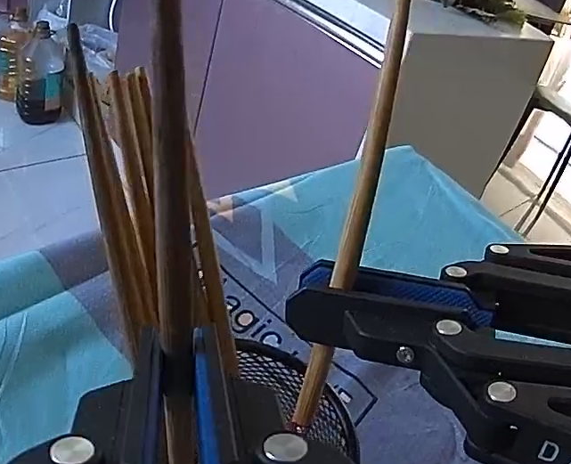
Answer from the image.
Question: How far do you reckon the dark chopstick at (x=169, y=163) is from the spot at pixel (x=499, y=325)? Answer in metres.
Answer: 0.127

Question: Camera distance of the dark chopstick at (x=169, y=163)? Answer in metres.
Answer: 0.104

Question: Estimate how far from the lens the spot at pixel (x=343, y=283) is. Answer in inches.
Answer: 6.6

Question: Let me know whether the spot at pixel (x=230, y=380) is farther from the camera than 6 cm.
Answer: yep

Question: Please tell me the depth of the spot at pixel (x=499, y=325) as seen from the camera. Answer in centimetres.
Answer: 17.5

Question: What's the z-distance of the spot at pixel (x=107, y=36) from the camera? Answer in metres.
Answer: 1.521

